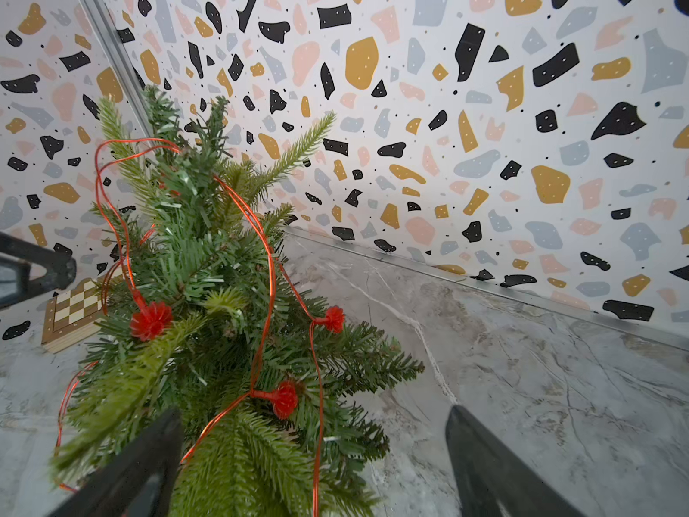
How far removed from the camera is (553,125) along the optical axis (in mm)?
406

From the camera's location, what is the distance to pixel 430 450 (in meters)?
0.382

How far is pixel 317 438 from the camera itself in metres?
0.163

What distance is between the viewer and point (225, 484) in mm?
140

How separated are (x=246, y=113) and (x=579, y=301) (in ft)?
2.294

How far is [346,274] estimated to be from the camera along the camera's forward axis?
0.595 m

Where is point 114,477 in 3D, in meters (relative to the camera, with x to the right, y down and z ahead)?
(-0.053, 0.047, 0.061)

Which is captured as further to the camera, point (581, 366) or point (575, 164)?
point (581, 366)

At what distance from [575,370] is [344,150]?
1.583 ft

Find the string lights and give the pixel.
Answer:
(152,319)

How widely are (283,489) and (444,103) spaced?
469 millimetres

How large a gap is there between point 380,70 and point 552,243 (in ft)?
1.219

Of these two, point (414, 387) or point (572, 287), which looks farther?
point (572, 287)

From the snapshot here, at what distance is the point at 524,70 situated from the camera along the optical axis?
38.3 centimetres

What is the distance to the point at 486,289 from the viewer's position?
0.571 meters

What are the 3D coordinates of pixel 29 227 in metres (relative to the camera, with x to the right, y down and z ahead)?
(-0.668, -0.061, 0.544)

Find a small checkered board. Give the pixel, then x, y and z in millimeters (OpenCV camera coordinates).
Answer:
(74,314), at (-524, 101, 508)

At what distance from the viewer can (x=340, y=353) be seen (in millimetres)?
206
